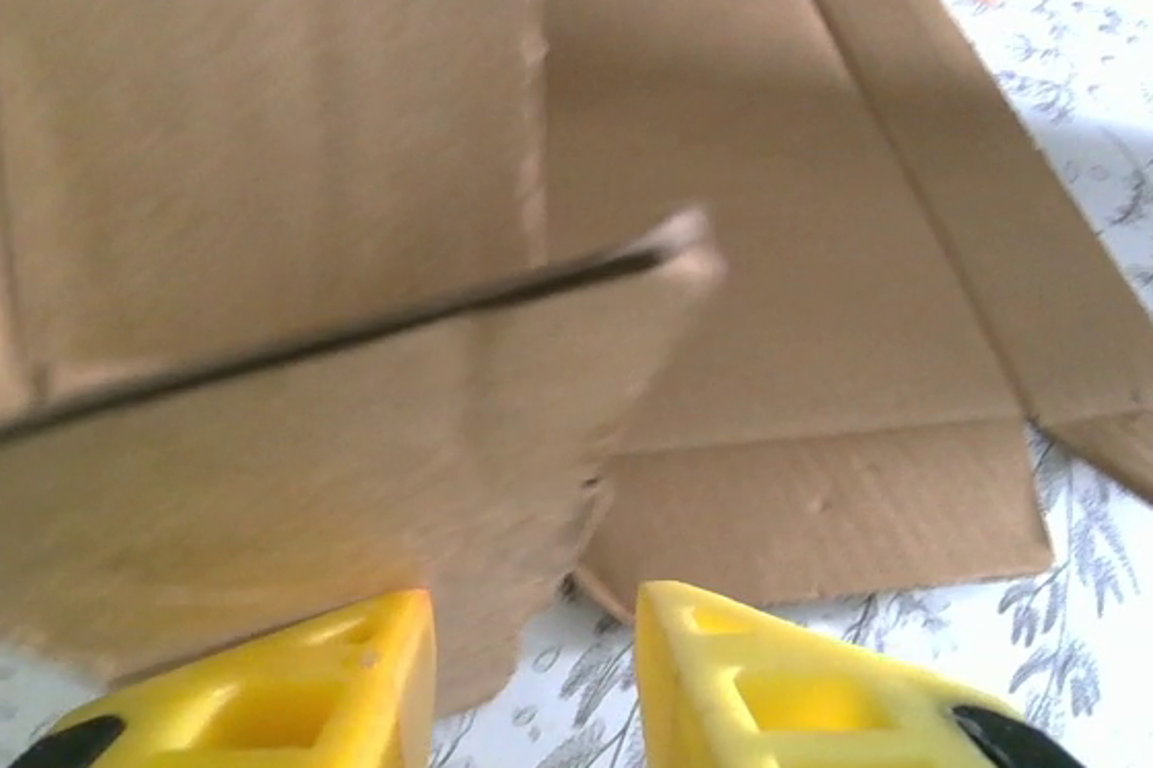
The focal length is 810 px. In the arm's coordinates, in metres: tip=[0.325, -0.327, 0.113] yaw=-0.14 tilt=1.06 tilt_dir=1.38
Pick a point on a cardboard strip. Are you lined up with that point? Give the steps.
Cardboard strip: at (252, 546)
Where the gripper would land if it went straight down: (499, 743)
Offset right in the image ~ -0.028 m
Offset up in the image ~ 0.001 m
Image right, in the arm's axes = (cos(yaw), sin(yaw)) = (cos(-0.14), sin(-0.14)) = (0.990, -0.140)
Image up, in the arm's axes = (-sin(yaw), cos(yaw)) = (0.140, 0.990)
Move = offset right * image right + offset up * image up = -0.028 * (0.990, -0.140) + 0.001 * (0.140, 0.990) = (-0.028, 0.005) m
Target = tip + move = (0.325, -0.327) + (-0.028, 0.005) = (0.297, -0.322) m
Distance to move = sqrt((-0.028)**2 + 0.005**2) = 0.028 m
Lined up (within 0.02 m)? 0.028 >= 0.02, so no
